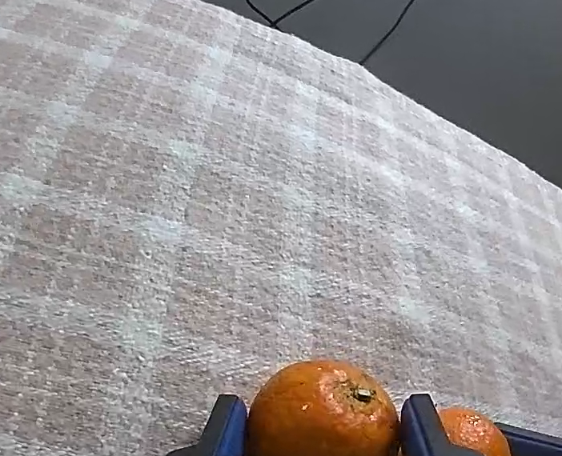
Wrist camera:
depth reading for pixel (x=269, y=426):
10.9 cm
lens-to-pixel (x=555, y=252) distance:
27.7 cm
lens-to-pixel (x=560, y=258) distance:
27.7 cm
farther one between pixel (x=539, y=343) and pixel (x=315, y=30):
Pixel (x=315, y=30)
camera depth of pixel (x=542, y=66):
55.9 cm
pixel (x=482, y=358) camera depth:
18.5 cm
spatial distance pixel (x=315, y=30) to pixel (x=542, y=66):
30.0 cm
